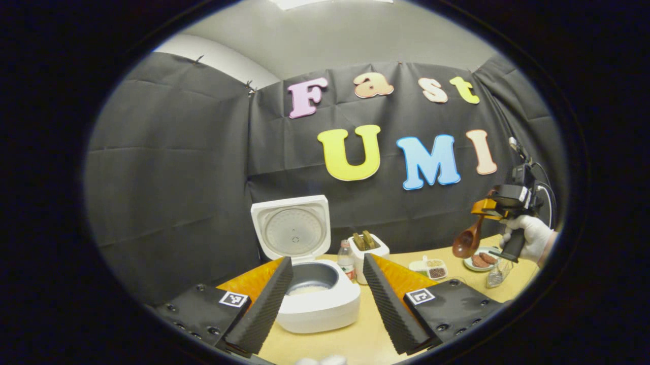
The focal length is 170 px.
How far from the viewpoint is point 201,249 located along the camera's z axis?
590 mm

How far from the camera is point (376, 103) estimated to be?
84.5cm

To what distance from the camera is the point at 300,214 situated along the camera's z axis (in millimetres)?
529

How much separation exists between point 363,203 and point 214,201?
2.746 ft

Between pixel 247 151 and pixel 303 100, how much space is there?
57.9 cm

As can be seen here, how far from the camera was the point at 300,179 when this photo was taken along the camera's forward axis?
0.98m

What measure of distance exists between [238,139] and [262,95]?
488 millimetres

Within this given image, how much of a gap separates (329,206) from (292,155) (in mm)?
425

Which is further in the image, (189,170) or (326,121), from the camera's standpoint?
(326,121)

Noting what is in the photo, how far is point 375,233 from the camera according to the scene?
847mm

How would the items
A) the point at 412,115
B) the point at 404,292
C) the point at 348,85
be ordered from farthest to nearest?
1. the point at 348,85
2. the point at 412,115
3. the point at 404,292

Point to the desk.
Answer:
(355, 339)

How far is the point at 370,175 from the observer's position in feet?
2.82

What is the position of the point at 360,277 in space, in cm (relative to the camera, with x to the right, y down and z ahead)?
(14.6, 43.5, 55.2)

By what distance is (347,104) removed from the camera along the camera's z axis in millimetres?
892

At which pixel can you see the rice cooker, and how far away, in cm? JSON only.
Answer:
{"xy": [317, 304], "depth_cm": 26.3}

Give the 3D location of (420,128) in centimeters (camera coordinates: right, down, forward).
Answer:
(54.8, -36.7, 76.7)

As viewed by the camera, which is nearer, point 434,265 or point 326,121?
point 434,265

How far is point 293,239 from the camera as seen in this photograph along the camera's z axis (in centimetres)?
54.8
